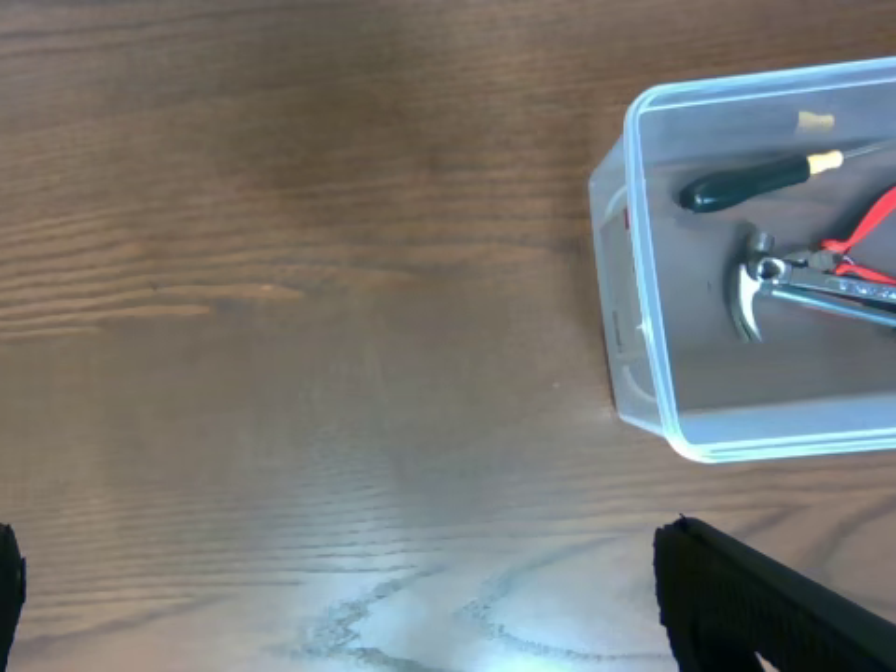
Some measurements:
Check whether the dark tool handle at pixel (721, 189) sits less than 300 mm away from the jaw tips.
No
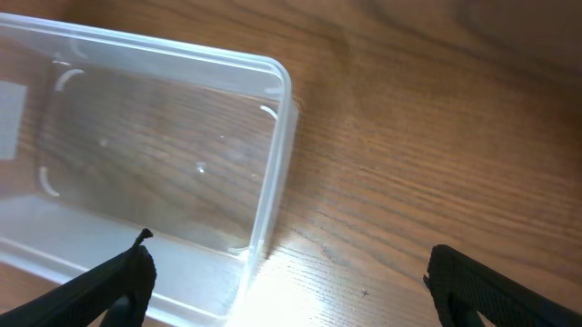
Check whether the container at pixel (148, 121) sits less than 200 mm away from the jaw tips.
No
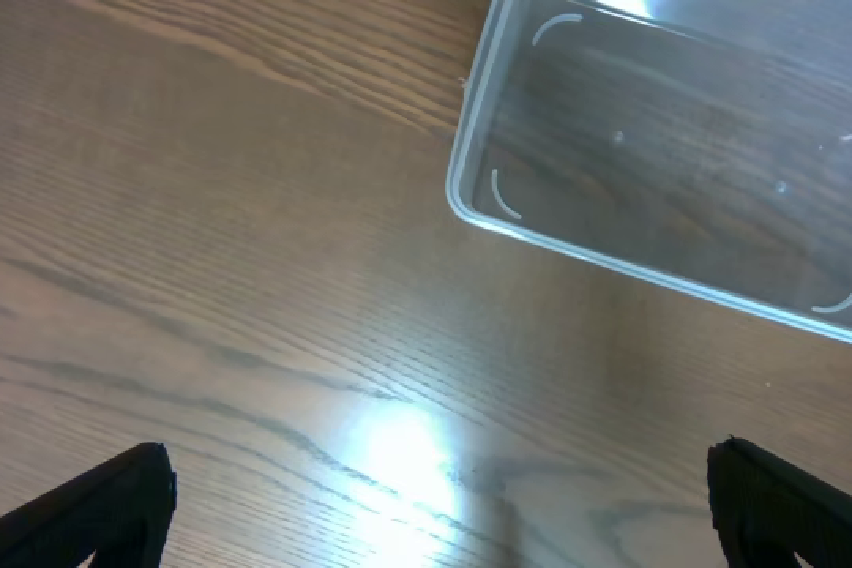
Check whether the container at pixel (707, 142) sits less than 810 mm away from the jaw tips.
Yes
